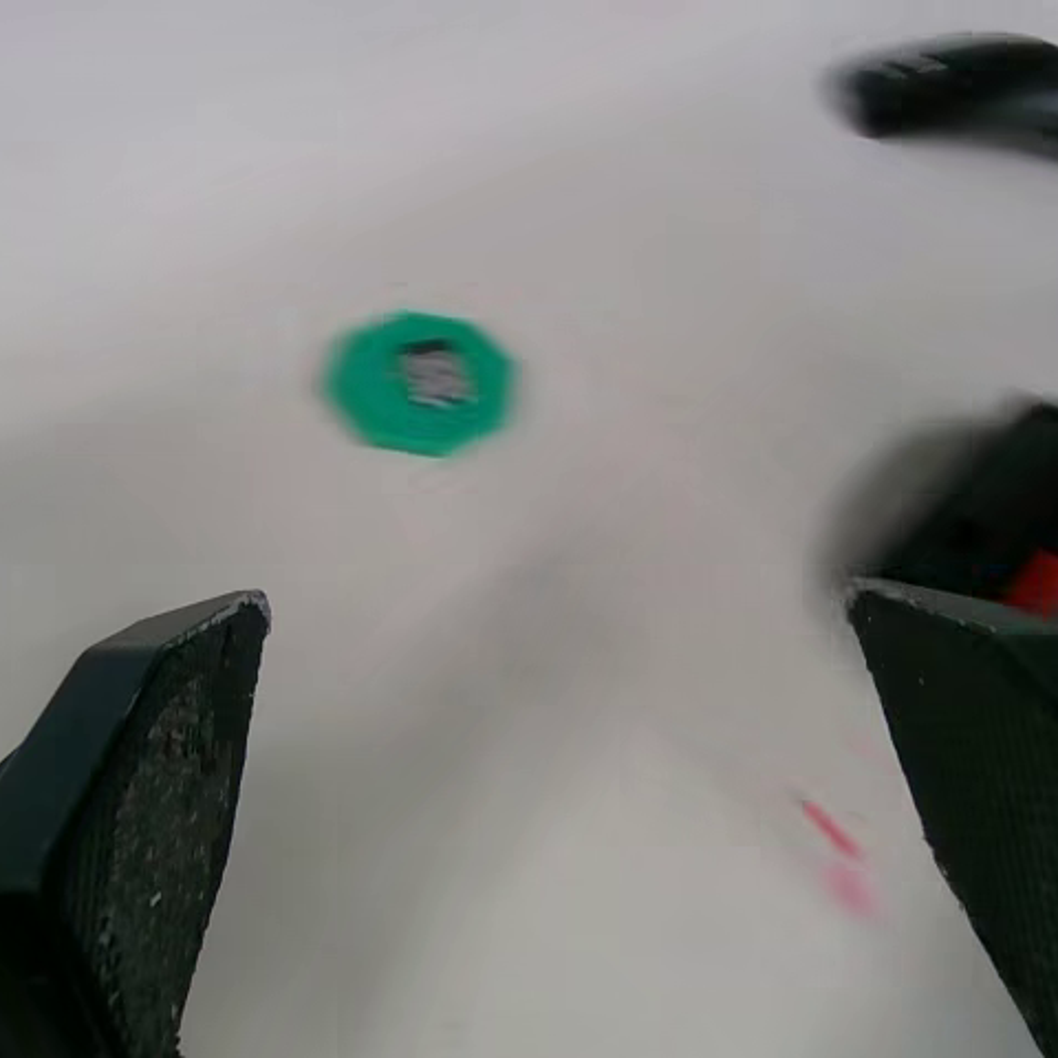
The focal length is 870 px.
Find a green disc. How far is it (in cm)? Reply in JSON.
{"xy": [422, 384], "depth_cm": 23.4}
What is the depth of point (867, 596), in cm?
10.3
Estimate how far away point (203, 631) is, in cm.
8.2
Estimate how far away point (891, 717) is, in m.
0.097
